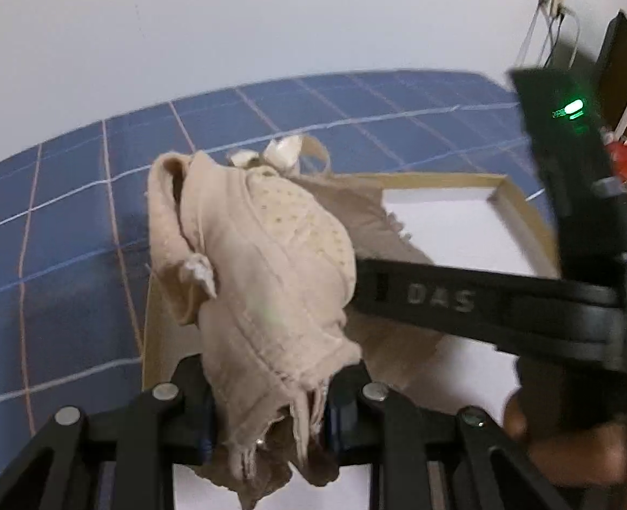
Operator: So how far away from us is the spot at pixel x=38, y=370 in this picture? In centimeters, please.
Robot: 13.9 centimeters
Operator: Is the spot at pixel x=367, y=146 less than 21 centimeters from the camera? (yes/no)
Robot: no
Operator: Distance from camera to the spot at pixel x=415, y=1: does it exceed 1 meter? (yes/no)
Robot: no
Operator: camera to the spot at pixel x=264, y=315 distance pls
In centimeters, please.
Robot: 7.8 centimeters
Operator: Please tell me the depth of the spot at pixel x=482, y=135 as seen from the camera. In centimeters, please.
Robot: 37.6 centimeters
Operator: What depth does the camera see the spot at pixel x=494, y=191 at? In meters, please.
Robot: 0.286 meters
